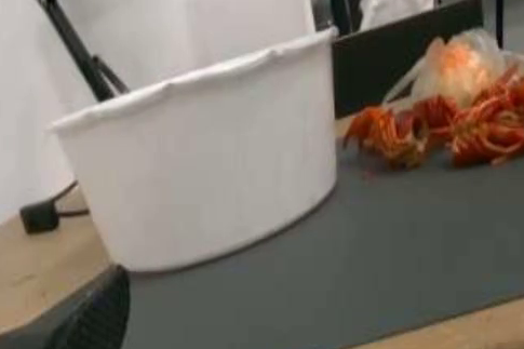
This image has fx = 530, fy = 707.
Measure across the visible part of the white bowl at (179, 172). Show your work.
Real span ≈ 18.2 cm
Opposite edges: (87, 203), (333, 121)
Span in the image = √((333 - 87)² + (203 - 121)²) = 259 px
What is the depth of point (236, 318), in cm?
27.9
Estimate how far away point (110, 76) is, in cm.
70.1
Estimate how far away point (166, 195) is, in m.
0.339
